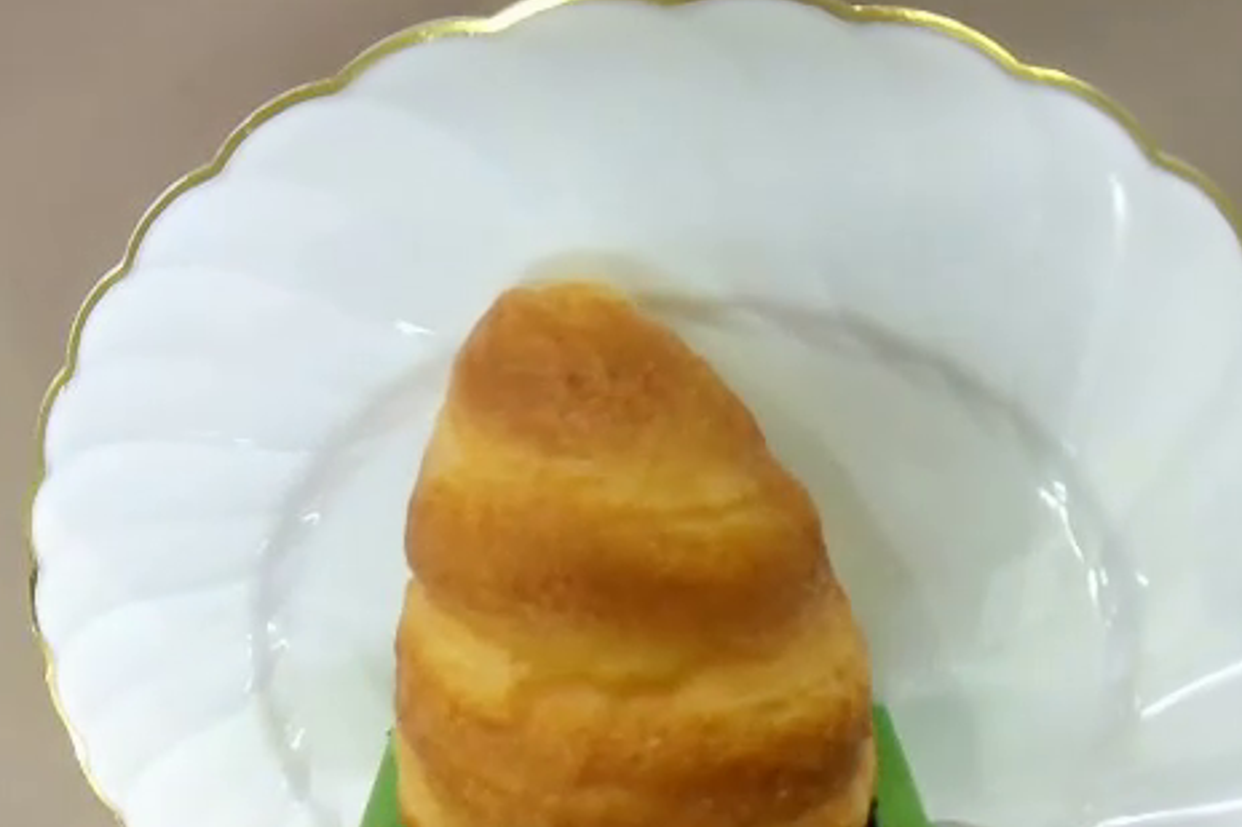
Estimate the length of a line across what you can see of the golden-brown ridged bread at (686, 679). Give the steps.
Actual size ~ 5.4 cm
Edges: (400, 679), (868, 679)
Apparent size = 868 - 400 = 468 px
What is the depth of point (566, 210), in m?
0.106
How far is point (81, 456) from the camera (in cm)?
12.9
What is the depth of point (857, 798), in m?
0.108
